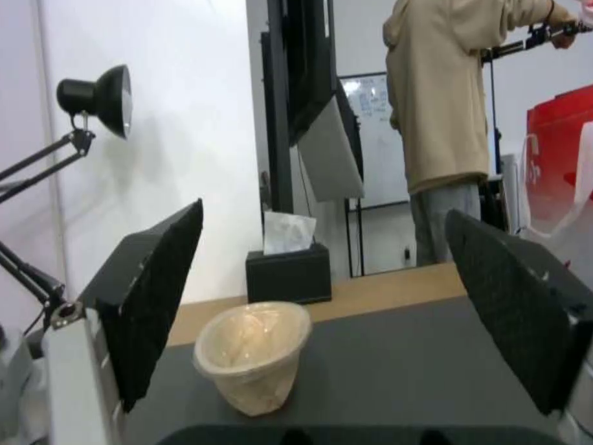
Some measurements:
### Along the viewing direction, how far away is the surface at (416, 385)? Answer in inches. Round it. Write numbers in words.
sixteen inches

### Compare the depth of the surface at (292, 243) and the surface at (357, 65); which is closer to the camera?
the surface at (292, 243)

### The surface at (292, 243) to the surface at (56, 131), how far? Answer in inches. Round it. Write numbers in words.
twenty-six inches

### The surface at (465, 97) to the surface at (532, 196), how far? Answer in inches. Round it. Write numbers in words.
thirty-one inches

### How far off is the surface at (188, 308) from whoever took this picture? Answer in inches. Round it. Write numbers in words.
thirty-three inches

